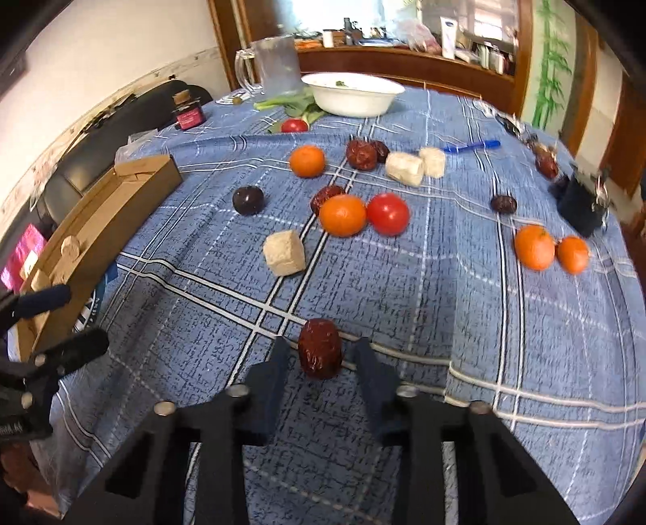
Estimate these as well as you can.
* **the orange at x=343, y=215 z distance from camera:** 16 cm
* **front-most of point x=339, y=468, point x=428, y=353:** point x=339, y=468
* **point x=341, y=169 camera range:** 23 cm
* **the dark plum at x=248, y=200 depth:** 19 cm
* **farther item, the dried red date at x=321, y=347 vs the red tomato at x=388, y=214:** the red tomato
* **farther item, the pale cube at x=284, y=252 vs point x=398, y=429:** the pale cube at x=284, y=252
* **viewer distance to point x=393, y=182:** 21 cm
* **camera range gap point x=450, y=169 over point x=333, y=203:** 5 cm
